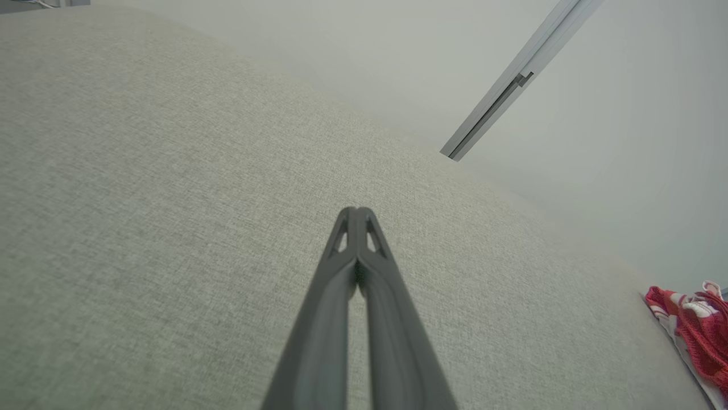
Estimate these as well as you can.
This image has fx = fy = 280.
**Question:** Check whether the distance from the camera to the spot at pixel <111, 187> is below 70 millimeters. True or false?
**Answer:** False

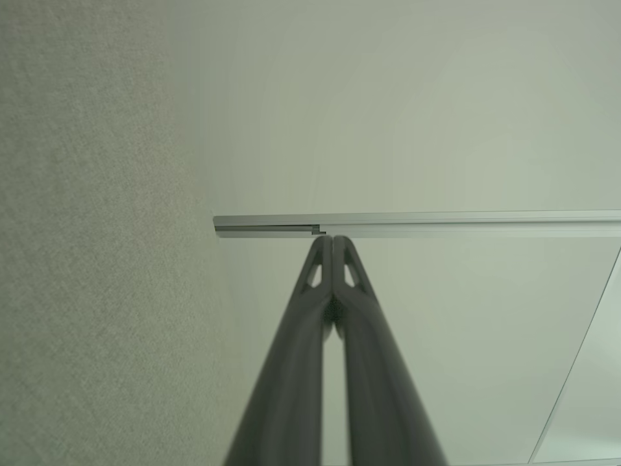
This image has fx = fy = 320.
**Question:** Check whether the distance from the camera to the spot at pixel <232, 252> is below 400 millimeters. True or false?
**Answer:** False

